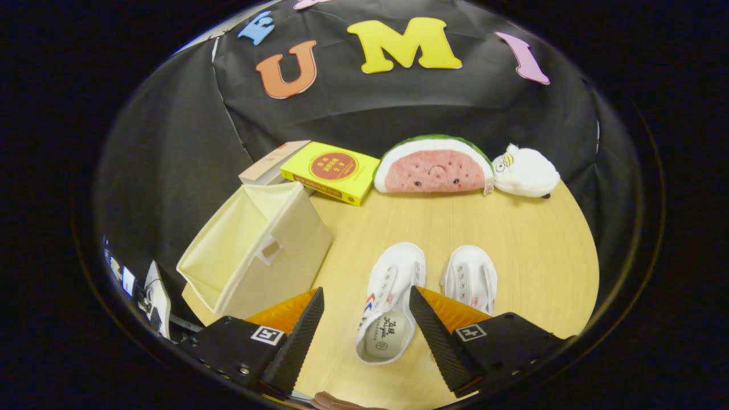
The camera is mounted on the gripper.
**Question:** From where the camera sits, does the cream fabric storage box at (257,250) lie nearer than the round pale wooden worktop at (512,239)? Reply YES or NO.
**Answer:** YES

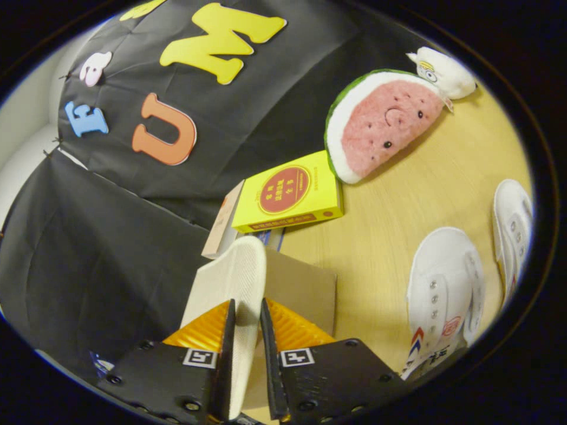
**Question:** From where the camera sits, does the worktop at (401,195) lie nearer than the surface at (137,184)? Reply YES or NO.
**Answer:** YES

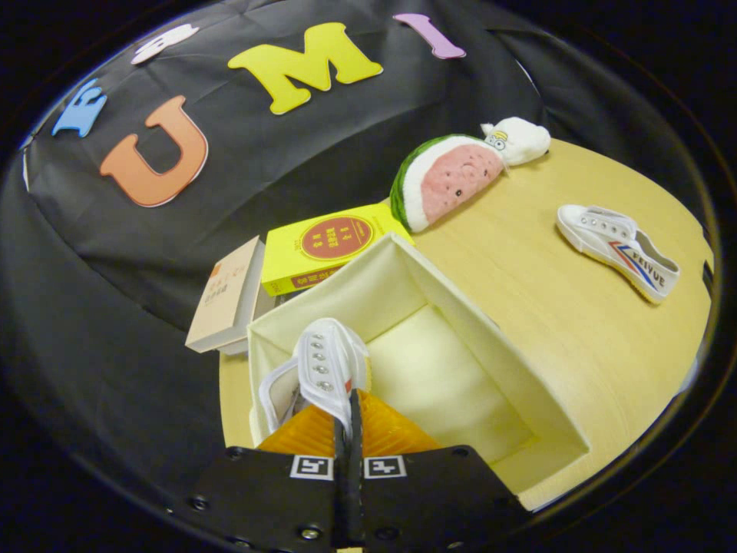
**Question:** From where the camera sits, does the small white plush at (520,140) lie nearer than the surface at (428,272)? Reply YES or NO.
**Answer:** NO

